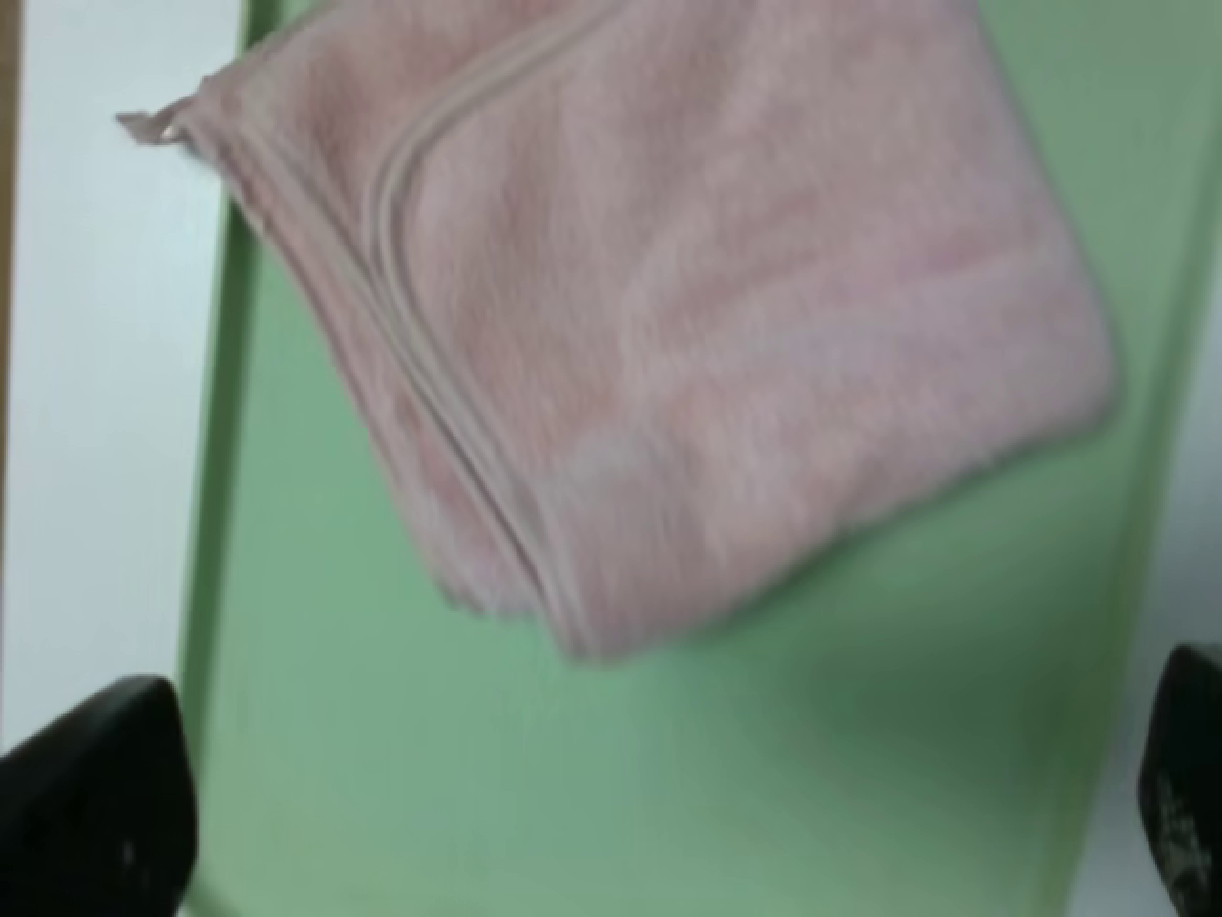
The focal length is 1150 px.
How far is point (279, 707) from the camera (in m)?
0.358
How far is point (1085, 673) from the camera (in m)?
0.342
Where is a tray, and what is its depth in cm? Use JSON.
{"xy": [875, 746], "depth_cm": 35.0}
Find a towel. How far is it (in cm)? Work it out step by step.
Pixel: (680, 285)
Edges: (353, 399), (993, 65)
Size in pixels = sqrt((993 - 353)^2 + (399 - 65)^2) = 722 px
True size: about 19.2 cm
Distance = focal length * true size / size in pixels = 1150 * 19.2 / 722 = 30.6 cm
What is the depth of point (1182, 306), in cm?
32.4
